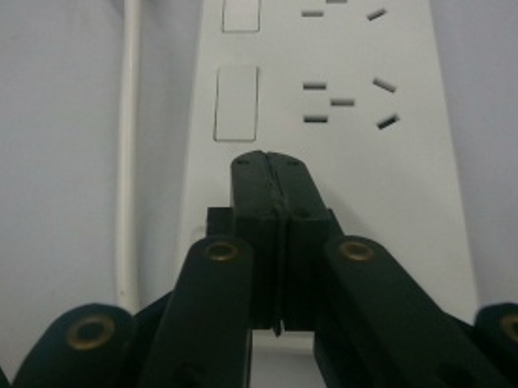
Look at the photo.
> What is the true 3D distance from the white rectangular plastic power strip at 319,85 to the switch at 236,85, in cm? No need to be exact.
about 3 cm
